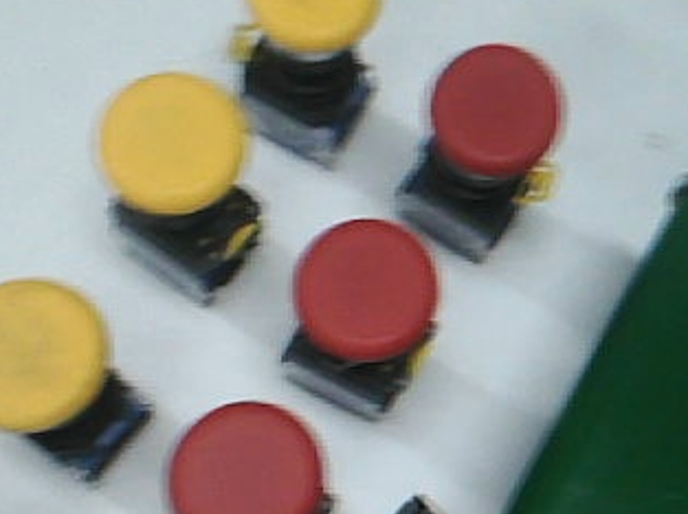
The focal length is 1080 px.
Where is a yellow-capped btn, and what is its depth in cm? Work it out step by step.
Pixel: (176, 137)
Edges: (114, 197), (236, 180)
Apparent size = sqrt((236 - 114)**2 + (197 - 180)**2) = 123 px
Real size ~ 3.1 cm
Distance = focal length * real size / apparent size = 1080 * 3.1 / 123 = 27.2 cm
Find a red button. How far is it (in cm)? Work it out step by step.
Pixel: (368, 280)
Edges: (295, 291), (436, 291)
Apparent size = 436 - 295 = 141 px
Real size ~ 3.6 cm
Distance = focal length * real size / apparent size = 1080 * 3.6 / 141 = 27.6 cm
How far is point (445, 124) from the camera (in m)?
0.291
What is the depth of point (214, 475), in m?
0.261
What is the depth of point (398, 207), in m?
0.354
